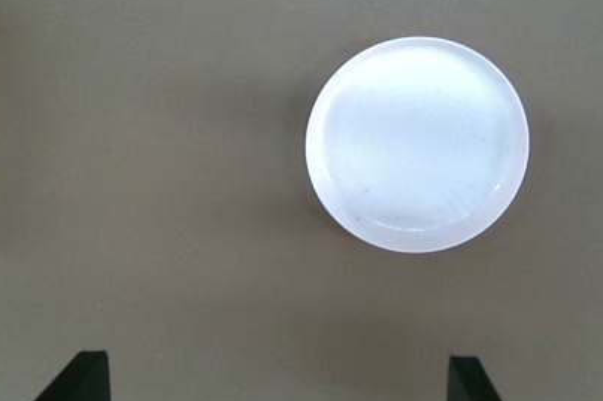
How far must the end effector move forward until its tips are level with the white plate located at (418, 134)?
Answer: 33.5 centimeters
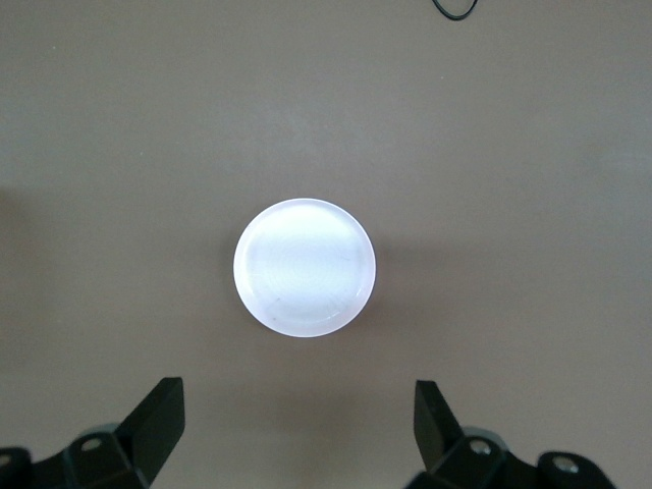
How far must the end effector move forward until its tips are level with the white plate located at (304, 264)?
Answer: 36.5 centimeters
